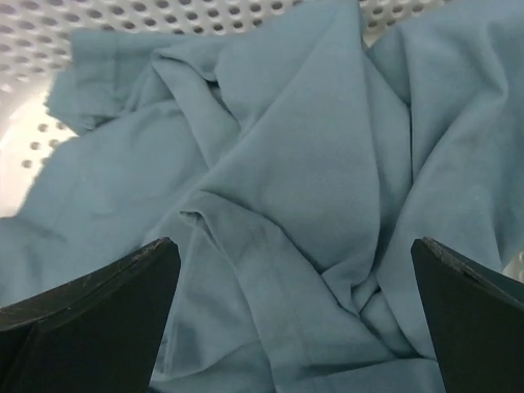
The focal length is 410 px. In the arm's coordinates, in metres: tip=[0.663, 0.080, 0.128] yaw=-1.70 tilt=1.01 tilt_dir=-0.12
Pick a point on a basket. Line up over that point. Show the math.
Basket: at (22, 1)
Spot straight below the gripper: (295, 248)
Gap right in the picture ≈ -0.125 m
Gap up in the picture ≈ 0.112 m
Picture right, in the arm's axes = (cos(yaw), sin(yaw)) = (cos(-1.70), sin(-1.70)) = (-0.129, -0.992)
Picture up, in the arm's axes = (-sin(yaw), cos(yaw)) = (0.992, -0.129)
Move = gap right · picture right + gap up · picture up = -0.125 · (-0.129, -0.992) + 0.112 · (0.992, -0.129) = (0.127, 0.110) m
New position = tip + move = (0.663, 0.080) + (0.127, 0.110) = (0.790, 0.190) m
Distance to move = √(0.127² + 0.110²) = 0.168 m
Lined up before moving (within 0.02 m)? 0.168 ≥ 0.02, so no
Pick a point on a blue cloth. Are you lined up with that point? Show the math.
Blue cloth: at (292, 152)
Spot straight below the gripper: (295, 248)
Gap right in the picture ≈ -0.002 m
Gap up in the picture ≈ 0.046 m
Picture right, in the arm's axes = (cos(yaw), sin(yaw)) = (cos(-1.70), sin(-1.70)) = (-0.129, -0.992)
Picture up, in the arm's axes = (-sin(yaw), cos(yaw)) = (0.992, -0.129)
Move = gap right · picture right + gap up · picture up = -0.002 · (-0.129, -0.992) + 0.046 · (0.992, -0.129) = (0.046, -0.004) m
New position = tip + move = (0.663, 0.080) + (0.046, -0.004) = (0.709, 0.076) m
Distance to move = √(0.046² + (-0.004)²) = 0.046 m
Lined up (within 0.02 m)? 0.046 ≥ 0.02, so no
